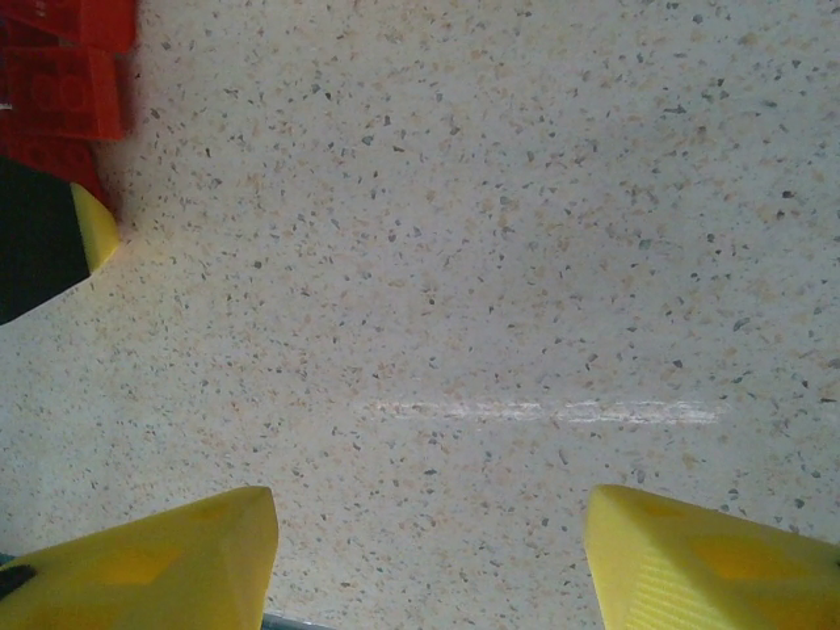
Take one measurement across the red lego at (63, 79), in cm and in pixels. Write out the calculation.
Real size ≈ 3.1 cm
Opposite edges: (63, 47), (63, 135)
Size in pixels = 135 − 47 = 88 px
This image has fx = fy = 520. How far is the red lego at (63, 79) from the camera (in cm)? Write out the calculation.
Distance = focal length × real size / size in pixels = 520 × 3.1 / 88 = 18.3 cm
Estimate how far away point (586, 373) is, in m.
0.175
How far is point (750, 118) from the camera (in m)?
0.138
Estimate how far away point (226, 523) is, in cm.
7.4
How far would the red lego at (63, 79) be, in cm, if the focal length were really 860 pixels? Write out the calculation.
Distance = focal length × real size / size in pixels = 860 × 3.1 / 88 = 30.3 cm
